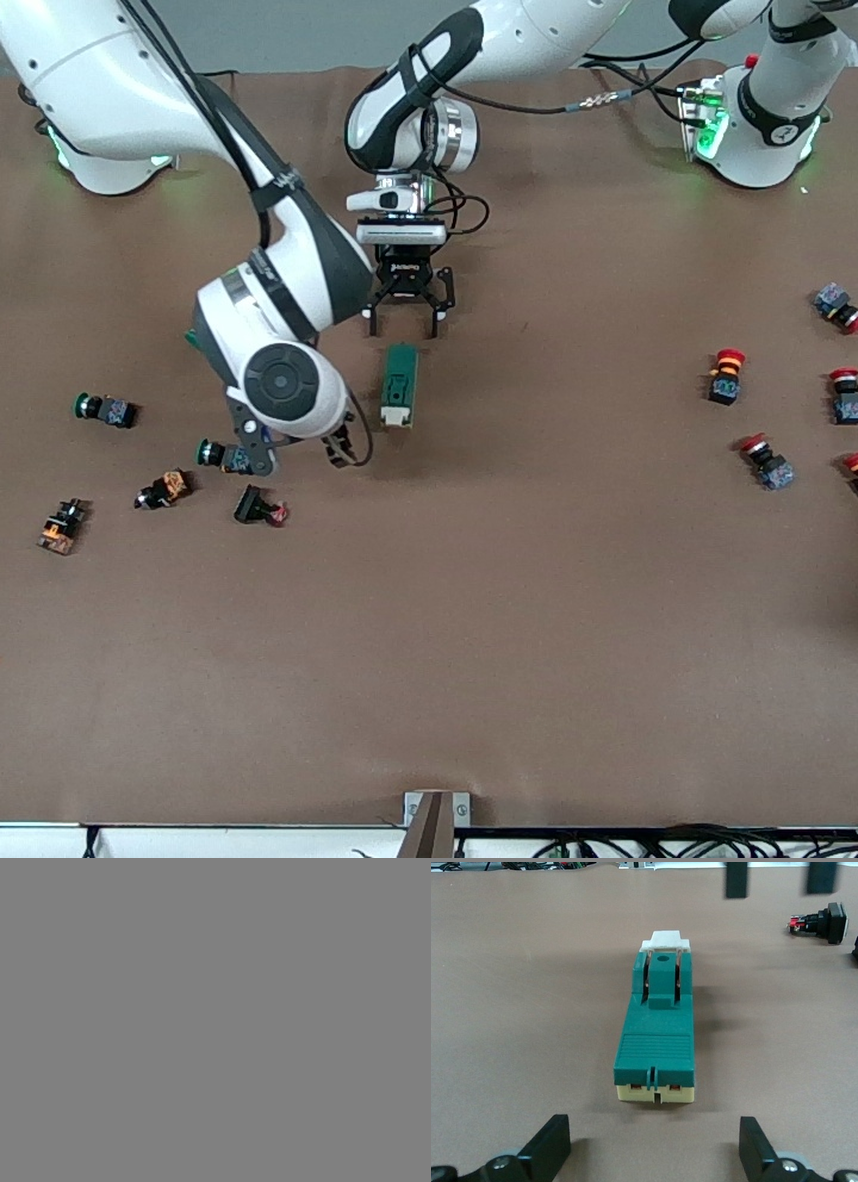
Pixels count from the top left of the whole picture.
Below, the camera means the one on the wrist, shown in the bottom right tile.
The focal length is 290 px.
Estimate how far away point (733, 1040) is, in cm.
21.0
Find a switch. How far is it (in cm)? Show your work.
Location: (656, 1033)
Opposite edges: (625, 1017), (693, 1017)
Size in the image = 693 - 625 = 68 px
True size ≈ 4.3 cm
Depth = focal length · true size / size in the image = 290 · 4.3 / 68 = 18.3 cm
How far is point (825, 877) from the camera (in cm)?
19.1
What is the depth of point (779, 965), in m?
0.298
